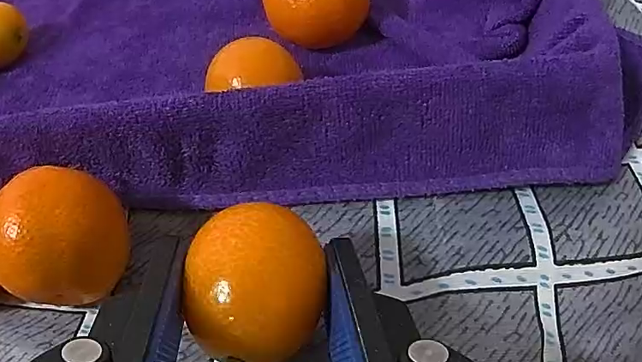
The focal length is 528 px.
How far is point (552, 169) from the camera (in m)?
0.132
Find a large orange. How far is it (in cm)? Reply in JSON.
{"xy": [254, 290], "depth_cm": 9.7}
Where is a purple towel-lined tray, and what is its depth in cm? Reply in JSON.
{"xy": [210, 152], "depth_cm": 15.1}
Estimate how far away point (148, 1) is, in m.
0.253
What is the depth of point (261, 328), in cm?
9.5
